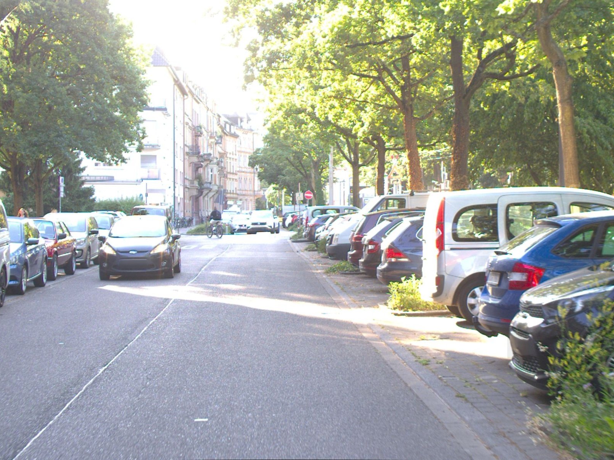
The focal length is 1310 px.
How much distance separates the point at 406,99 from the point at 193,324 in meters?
26.0

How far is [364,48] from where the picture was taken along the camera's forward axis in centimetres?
3662

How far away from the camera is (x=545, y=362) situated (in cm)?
995

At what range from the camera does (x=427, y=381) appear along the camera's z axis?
1196cm

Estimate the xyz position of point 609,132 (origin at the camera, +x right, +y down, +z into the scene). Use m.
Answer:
(10.37, -3.32, 45.18)

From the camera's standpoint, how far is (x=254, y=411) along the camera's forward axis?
10.0m

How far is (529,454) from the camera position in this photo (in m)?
8.18

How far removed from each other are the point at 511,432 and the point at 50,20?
4613cm

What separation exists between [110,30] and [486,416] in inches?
1959

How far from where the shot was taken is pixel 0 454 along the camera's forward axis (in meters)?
8.37

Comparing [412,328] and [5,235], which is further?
[5,235]

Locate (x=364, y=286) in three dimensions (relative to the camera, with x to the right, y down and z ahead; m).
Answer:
(1.20, 1.16, 27.34)

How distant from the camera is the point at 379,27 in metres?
37.5

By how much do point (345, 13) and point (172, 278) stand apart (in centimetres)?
1000

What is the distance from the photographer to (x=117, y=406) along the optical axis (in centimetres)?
1035

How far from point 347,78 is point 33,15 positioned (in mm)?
14845

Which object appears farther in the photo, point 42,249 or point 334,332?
point 42,249

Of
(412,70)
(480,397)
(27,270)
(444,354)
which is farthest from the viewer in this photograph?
(412,70)

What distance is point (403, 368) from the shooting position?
42.9ft

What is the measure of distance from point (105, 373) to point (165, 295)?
11.2 metres

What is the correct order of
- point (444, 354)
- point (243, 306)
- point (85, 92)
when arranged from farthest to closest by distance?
point (85, 92), point (243, 306), point (444, 354)

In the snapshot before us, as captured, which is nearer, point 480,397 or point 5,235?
point 480,397

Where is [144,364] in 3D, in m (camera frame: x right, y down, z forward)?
(-1.65, 1.36, 13.27)
